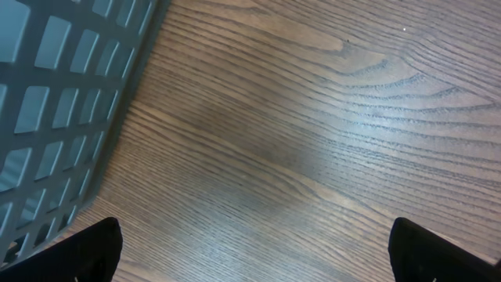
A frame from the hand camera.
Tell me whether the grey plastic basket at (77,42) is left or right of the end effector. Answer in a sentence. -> Measured against the claw, the grey plastic basket at (77,42) lies left.
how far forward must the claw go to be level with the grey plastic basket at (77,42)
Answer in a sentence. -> In the gripper's forward direction, the gap from the tips to the grey plastic basket at (77,42) measures 3.2 inches.
